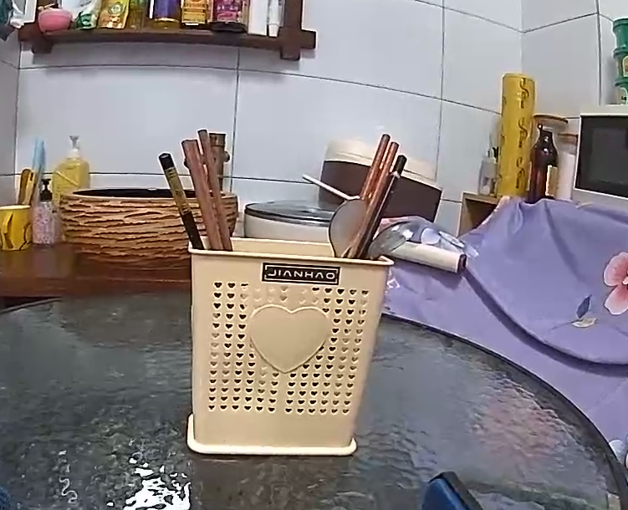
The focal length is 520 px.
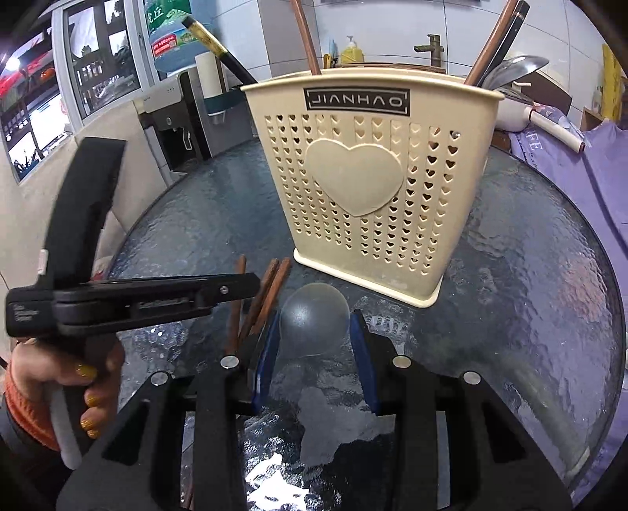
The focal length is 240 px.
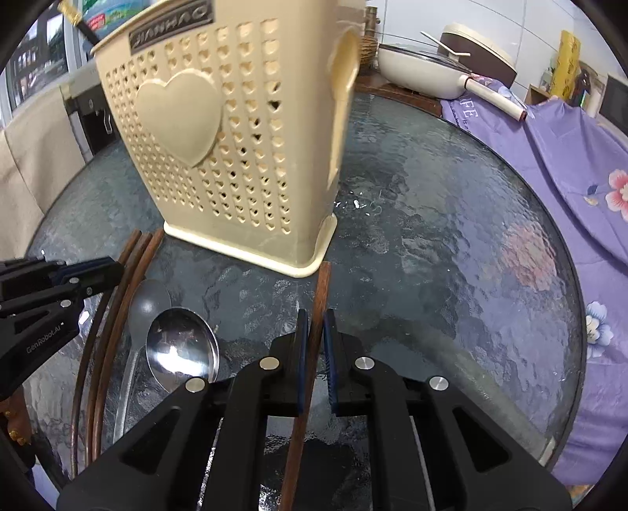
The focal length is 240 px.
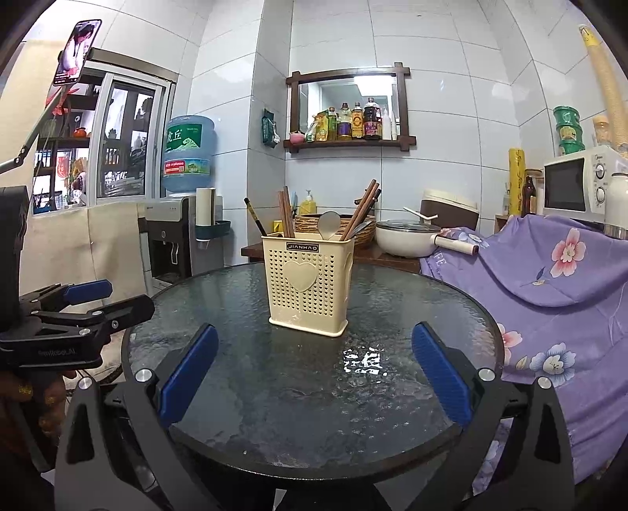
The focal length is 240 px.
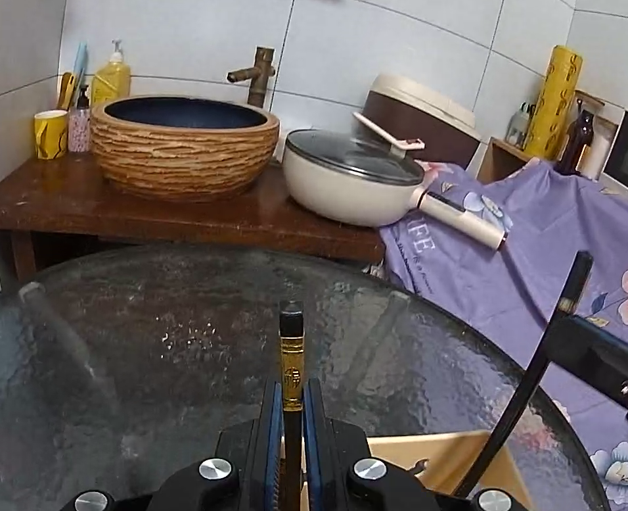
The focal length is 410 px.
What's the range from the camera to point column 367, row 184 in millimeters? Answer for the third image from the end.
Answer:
218
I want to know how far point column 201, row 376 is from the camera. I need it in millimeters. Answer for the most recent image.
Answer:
378
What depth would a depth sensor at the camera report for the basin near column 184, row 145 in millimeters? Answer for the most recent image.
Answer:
611
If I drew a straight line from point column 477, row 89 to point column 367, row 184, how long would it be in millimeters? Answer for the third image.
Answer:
533
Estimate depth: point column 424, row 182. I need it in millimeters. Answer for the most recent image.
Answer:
816
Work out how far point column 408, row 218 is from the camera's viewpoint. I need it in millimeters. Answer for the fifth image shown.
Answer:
787
